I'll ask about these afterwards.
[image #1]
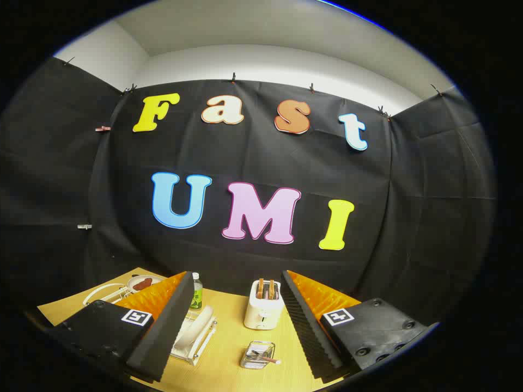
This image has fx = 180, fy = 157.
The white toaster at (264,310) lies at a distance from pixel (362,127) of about 1.170 m.
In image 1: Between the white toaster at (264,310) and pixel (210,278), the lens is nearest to the white toaster at (264,310).
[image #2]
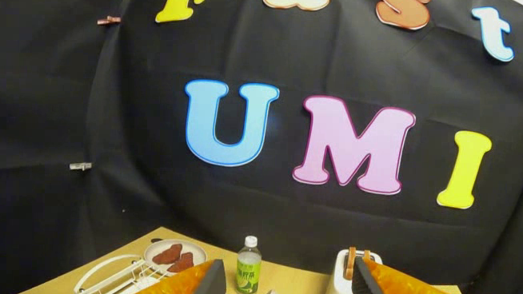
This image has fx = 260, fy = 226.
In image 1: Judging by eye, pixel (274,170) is 0.853 m from the camera.
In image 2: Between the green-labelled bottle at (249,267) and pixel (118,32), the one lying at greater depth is pixel (118,32).
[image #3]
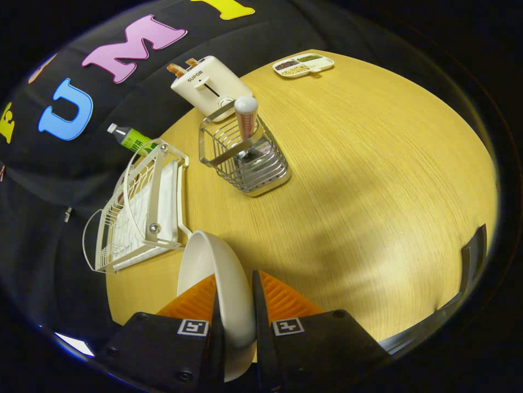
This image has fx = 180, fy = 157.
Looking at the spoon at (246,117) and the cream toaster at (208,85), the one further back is the cream toaster.
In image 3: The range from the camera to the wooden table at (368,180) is 0.171 m.
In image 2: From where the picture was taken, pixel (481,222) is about 0.650 m away.
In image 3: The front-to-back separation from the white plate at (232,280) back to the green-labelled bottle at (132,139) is 0.263 m.
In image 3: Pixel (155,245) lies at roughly 0.198 m from the camera.
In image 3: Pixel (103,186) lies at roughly 0.706 m from the camera.
